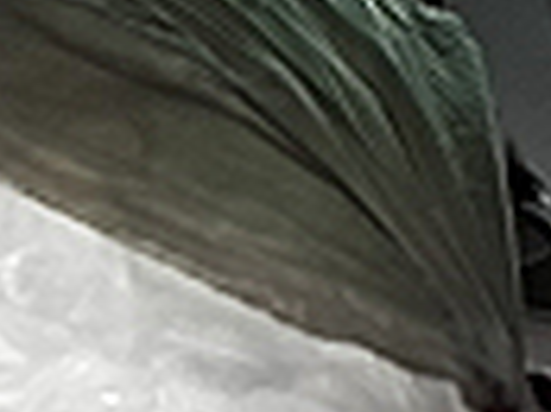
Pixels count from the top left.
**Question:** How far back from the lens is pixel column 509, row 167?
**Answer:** Its depth is about 21.0 inches.

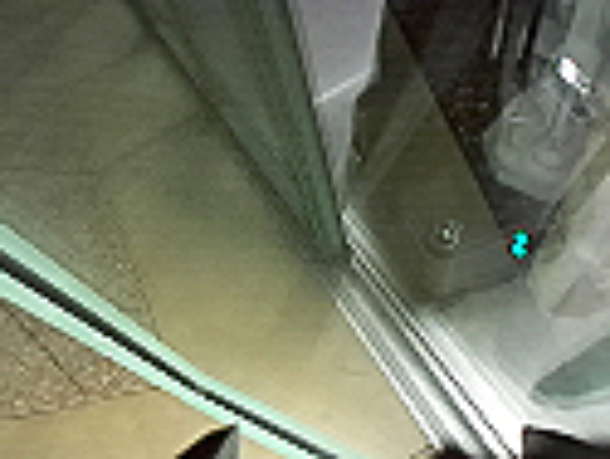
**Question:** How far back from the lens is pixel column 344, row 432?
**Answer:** Its depth is about 43.2 inches.

